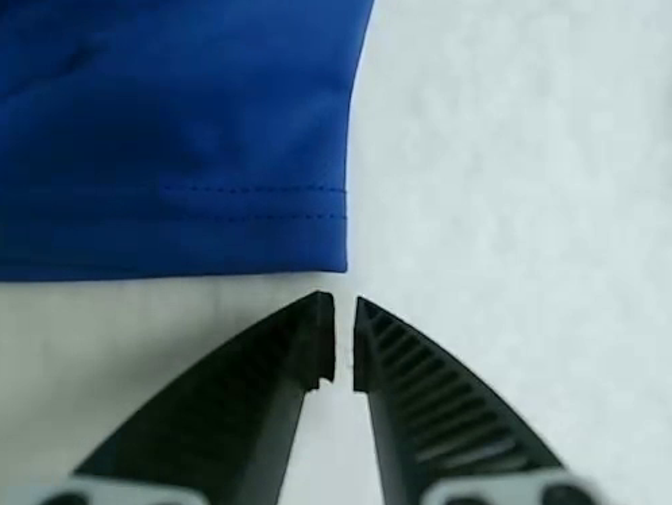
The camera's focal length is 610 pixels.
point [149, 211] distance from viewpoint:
13 cm.
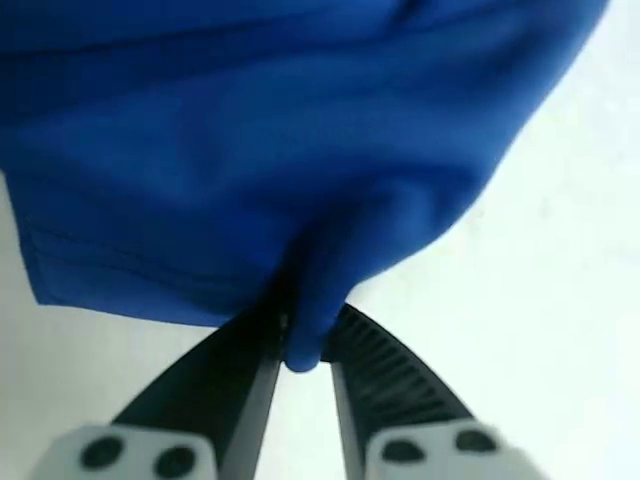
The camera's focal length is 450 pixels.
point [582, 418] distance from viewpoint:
13 cm.
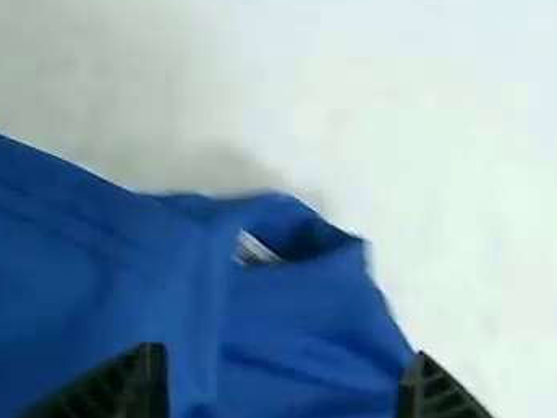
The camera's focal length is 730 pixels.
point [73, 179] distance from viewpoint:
20 cm.
